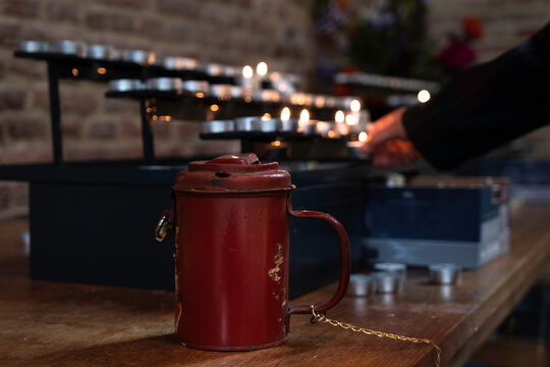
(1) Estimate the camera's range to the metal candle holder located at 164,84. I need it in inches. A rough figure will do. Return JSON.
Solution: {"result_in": 50}
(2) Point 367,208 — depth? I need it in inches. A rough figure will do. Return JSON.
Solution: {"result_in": 55}
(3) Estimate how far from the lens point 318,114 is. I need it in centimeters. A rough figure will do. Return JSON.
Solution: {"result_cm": 169}
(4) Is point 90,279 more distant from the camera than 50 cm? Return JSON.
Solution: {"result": true}
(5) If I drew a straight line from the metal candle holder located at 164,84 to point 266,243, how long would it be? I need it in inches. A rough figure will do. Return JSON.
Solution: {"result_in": 13}
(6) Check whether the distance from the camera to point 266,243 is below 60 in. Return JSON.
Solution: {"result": true}
